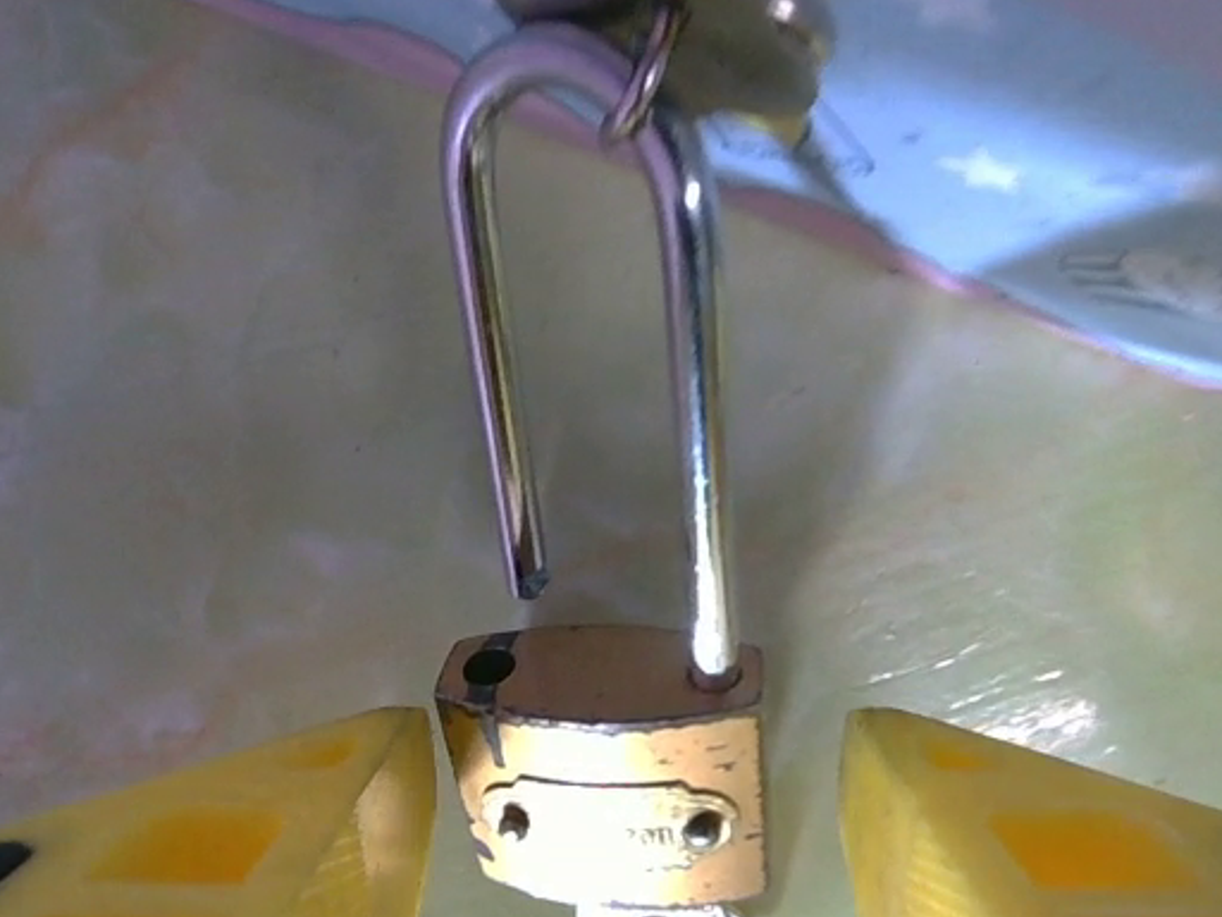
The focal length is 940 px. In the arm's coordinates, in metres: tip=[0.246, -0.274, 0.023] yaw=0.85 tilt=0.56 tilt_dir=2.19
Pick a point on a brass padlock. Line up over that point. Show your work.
Brass padlock: pixel (607, 743)
Spot straight below the gripper: (636, 696)
Error right in the image ≈ -0.005 m
Error up in the image ≈ 0.000 m
Image right, in the arm's axes = (cos(yaw), sin(yaw)) = (cos(0.85), sin(0.85)) = (0.660, 0.751)
Image up, in the arm's axes = (-sin(yaw), cos(yaw)) = (-0.751, 0.660)
Move = error right · image right + error up · image up = -0.005 · (0.660, 0.751) + 0.000 · (-0.751, 0.660) = (-0.003, -0.004) m
Goal = tip + move = (0.246, -0.274) + (-0.003, -0.004) = (0.243, -0.278) m
Distance to move = √((-0.003)² + (-0.004)²) = 0.005 m
Lined up before the move (within 0.02 m)? 0.005 < 0.02, so yes
